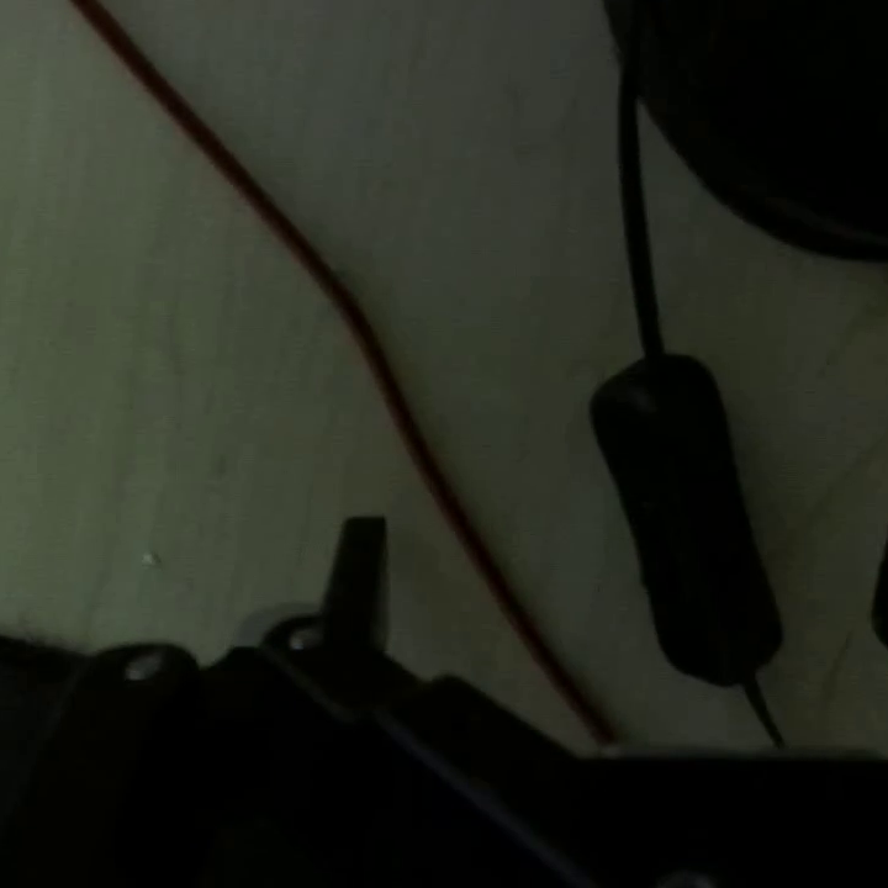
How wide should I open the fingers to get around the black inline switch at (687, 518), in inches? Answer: Just about 0.8 in.
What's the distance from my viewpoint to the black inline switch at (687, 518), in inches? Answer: The black inline switch at (687, 518) sits about 6.0 in away.
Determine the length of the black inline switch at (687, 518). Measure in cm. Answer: It's about 6.1 cm long.
